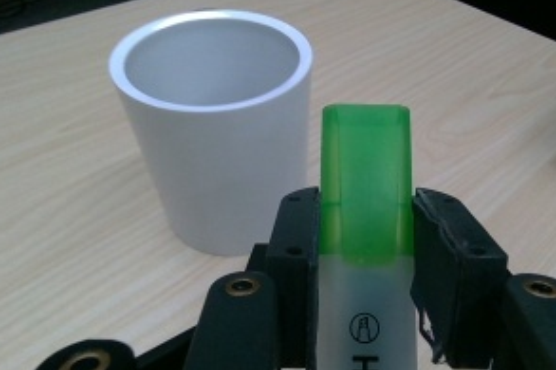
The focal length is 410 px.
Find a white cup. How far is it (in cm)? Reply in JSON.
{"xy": [209, 67], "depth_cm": 22.3}
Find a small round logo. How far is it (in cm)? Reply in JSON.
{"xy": [363, 325], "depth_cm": 9.2}
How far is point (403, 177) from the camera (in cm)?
10.0
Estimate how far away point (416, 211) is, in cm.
9.7
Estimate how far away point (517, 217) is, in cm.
25.8
